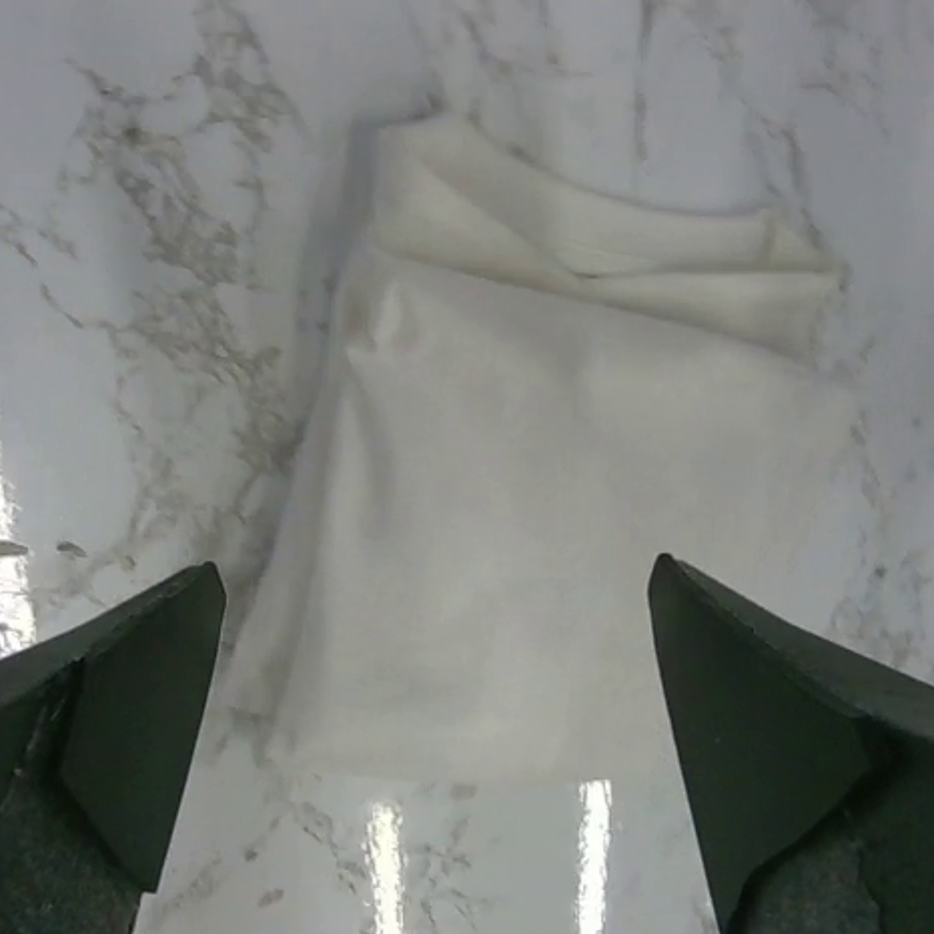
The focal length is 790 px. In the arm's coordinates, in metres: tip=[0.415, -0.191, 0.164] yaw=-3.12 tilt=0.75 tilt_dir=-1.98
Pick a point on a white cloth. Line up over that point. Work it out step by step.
White cloth: pixel (516, 441)
Where the gripper would land: (292, 458)
Gap right in the image ≈ 0.070 m
Gap up in the image ≈ 0.006 m
Image right, in the arm's axes = (cos(yaw), sin(yaw)) = (cos(-3.12), sin(-3.12)) = (-1.000, -0.022)
Image up, in the arm's axes = (-sin(yaw), cos(yaw)) = (0.022, -1.000)
Move = gap right × image right + gap up × image up = 0.070 × (-1.000, -0.022) + 0.006 × (0.022, -1.000) = (-0.070, -0.008) m
Goal = tip + move = (0.415, -0.191) + (-0.070, -0.008) = (0.345, -0.199) m
Length of the move = √((-0.070)² + (-0.008)²) = 0.070 m
Lined up to begin with (within 0.02 m)? 0.070 ≥ 0.02, so no
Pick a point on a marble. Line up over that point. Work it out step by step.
Marble: pixel (75, 215)
Where the gripper would land: (292, 458)
Gap right in the image ≈ -0.063 m
Gap up in the image ≈ 0.079 m
Image right, in the arm's axes = (cos(yaw), sin(yaw)) = (cos(-3.12), sin(-3.12)) = (-1.000, -0.022)
Image up, in the arm's axes = (-sin(yaw), cos(yaw)) = (0.022, -1.000)
Move = gap right × image right + gap up × image up = -0.063 × (-1.000, -0.022) + 0.079 × (0.022, -1.000) = (0.065, -0.078) m
Goal = tip + move = (0.415, -0.191) + (0.065, -0.078) = (0.480, -0.269) m
Length of the move = √(0.065² + (-0.078)²) = 0.102 m
Lined up to begin with (within 0.02 m)? 0.102 ≥ 0.02, so no
